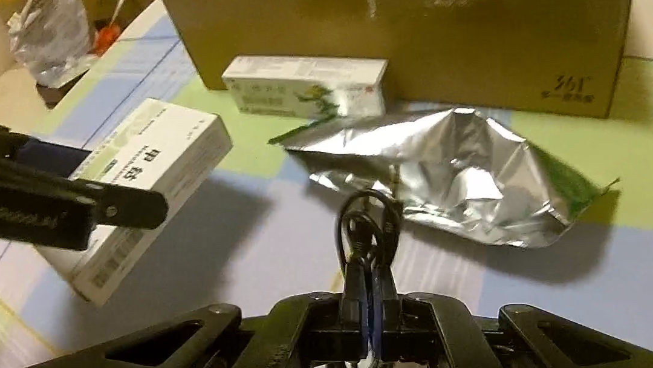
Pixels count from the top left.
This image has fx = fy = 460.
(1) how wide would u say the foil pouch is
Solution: 6.4 cm.
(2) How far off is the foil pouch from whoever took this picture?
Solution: 23.3 cm.
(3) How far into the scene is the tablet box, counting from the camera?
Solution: 23.0 cm.
